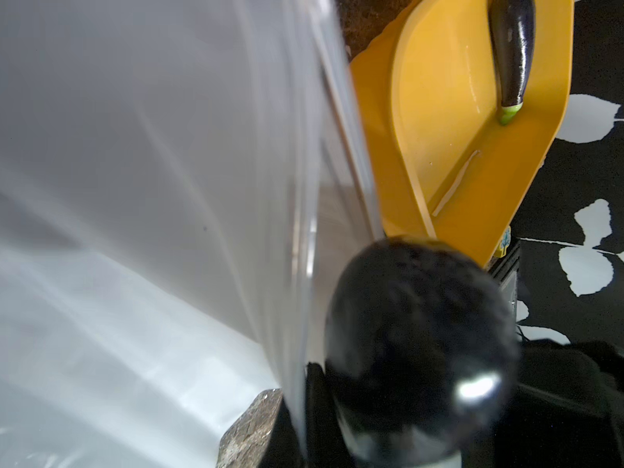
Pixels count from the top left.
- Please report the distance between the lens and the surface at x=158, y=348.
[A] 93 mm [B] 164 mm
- B
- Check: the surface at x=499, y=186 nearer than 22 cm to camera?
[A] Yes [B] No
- B
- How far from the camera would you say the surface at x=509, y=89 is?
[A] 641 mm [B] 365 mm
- B
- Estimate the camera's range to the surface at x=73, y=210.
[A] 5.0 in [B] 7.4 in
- A
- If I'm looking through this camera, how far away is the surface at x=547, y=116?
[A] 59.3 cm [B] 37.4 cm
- B
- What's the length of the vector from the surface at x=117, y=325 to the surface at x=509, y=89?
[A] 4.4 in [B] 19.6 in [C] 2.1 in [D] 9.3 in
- B
